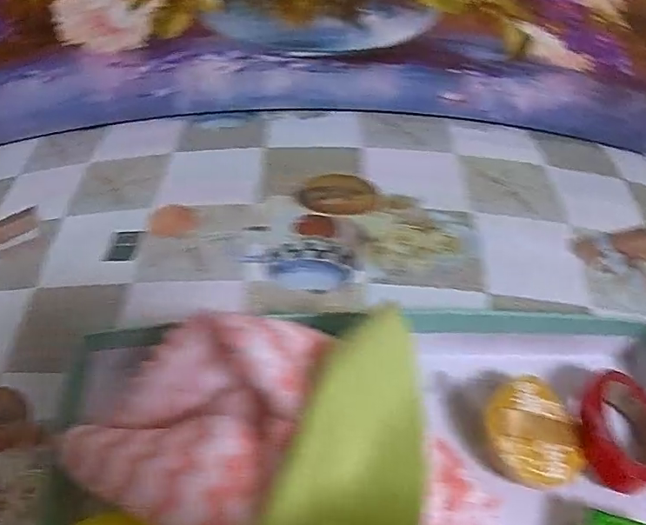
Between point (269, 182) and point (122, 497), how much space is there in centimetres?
23.1

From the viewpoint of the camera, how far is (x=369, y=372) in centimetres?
17.1

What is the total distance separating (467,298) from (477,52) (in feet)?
0.680

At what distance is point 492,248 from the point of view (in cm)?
30.9

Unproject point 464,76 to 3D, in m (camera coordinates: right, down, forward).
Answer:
(0.109, -0.147, 0.386)

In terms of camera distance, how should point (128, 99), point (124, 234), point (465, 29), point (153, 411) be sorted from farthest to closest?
point (128, 99)
point (465, 29)
point (124, 234)
point (153, 411)

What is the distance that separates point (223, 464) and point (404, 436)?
62 millimetres

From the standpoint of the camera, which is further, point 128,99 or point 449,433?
point 128,99

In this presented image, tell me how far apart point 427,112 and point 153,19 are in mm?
215

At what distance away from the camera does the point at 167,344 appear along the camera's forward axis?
0.197 metres

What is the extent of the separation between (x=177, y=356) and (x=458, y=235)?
188mm

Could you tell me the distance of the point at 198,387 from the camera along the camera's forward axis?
200 millimetres

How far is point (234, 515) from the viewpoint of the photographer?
15.5 centimetres

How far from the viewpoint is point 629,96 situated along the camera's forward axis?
375mm

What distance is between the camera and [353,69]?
39.0 cm

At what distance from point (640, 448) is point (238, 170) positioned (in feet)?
0.955

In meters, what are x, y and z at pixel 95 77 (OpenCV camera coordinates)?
(-0.172, -0.162, 0.393)

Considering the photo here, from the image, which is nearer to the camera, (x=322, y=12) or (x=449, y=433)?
(x=449, y=433)

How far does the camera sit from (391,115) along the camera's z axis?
40.4cm

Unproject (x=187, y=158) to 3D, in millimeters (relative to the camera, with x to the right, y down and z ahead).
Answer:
(-92, -77, 372)

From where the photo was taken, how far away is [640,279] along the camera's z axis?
302 millimetres

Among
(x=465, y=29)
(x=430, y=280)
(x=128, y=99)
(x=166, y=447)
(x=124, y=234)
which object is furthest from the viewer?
(x=128, y=99)
